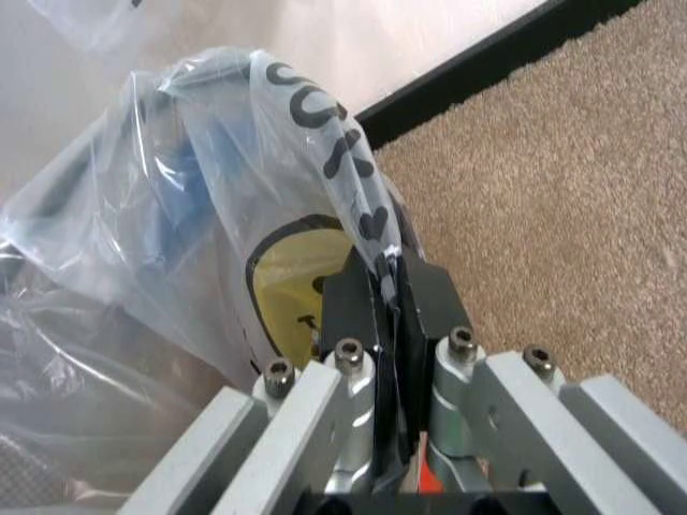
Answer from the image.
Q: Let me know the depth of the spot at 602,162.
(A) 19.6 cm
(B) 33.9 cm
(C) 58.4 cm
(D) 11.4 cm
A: (B) 33.9 cm
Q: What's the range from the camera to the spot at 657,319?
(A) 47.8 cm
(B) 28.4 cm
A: (B) 28.4 cm
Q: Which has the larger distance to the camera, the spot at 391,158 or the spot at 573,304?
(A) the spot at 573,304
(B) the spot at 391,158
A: (B) the spot at 391,158
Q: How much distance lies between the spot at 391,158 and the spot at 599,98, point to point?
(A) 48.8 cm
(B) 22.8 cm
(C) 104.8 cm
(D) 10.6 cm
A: (B) 22.8 cm
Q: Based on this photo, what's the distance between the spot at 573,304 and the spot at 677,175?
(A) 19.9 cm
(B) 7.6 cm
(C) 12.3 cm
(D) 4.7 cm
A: (C) 12.3 cm
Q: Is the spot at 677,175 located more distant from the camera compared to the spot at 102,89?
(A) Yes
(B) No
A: (B) No
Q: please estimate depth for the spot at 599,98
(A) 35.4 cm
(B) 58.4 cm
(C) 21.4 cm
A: (A) 35.4 cm
